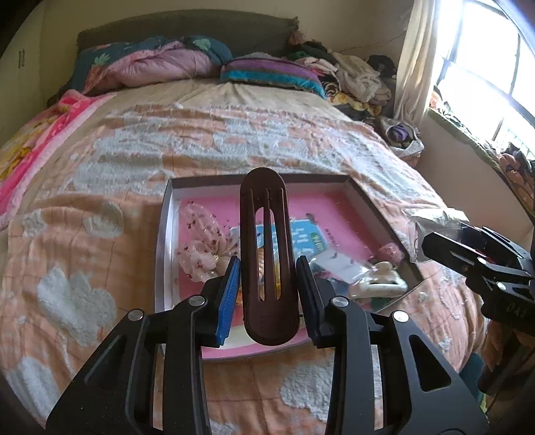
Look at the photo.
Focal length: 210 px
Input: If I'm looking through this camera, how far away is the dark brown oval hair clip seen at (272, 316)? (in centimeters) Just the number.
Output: 10
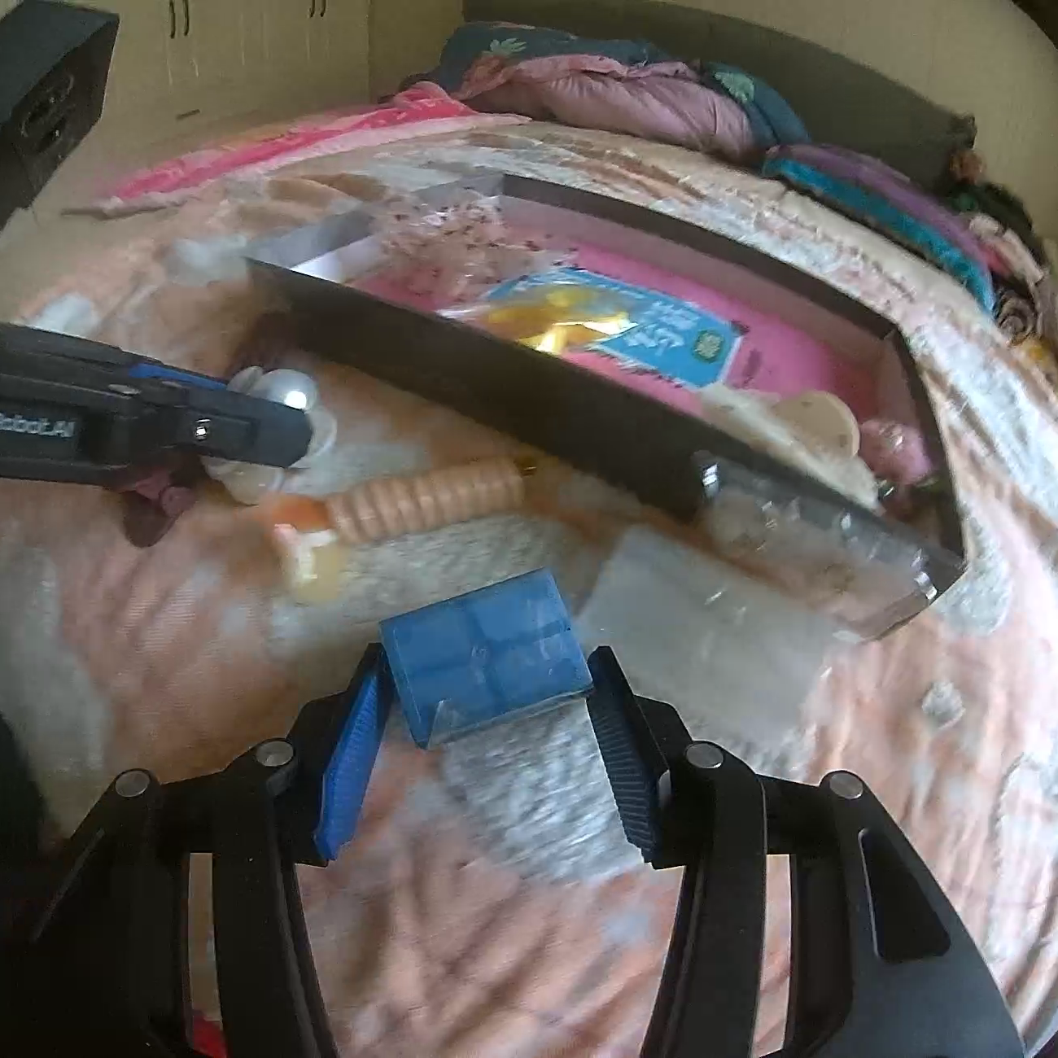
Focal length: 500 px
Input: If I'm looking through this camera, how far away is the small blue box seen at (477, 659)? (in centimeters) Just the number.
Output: 10
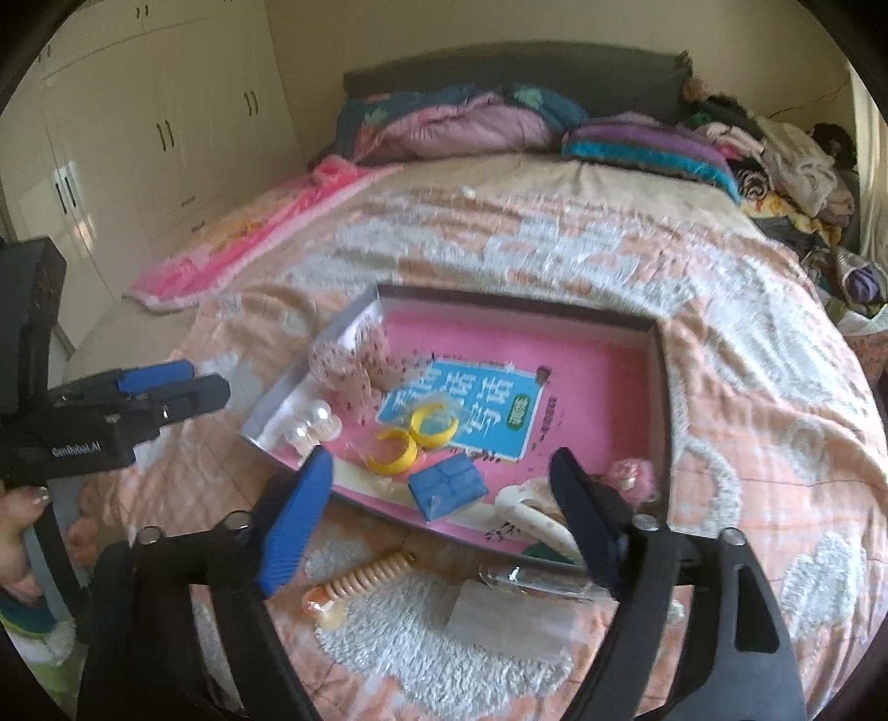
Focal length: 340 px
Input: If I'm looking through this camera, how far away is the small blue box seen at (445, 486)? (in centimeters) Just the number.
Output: 19
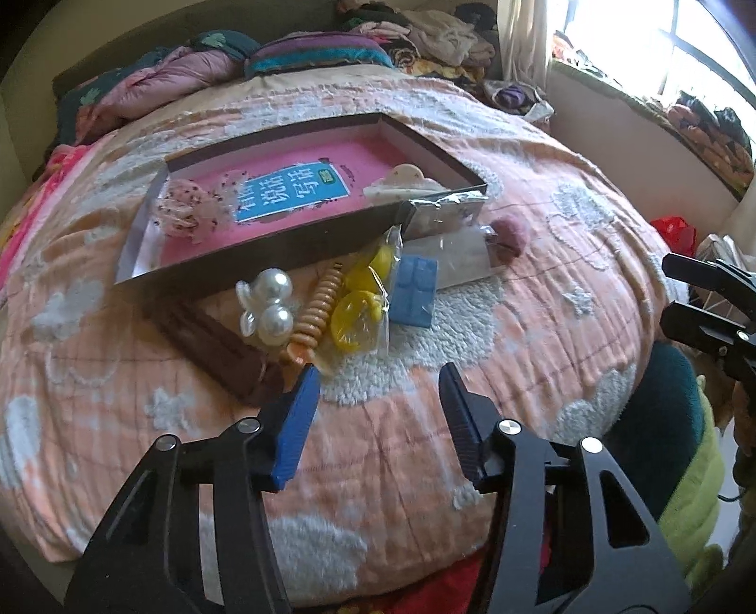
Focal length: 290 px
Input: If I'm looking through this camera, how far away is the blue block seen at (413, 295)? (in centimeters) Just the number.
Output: 17
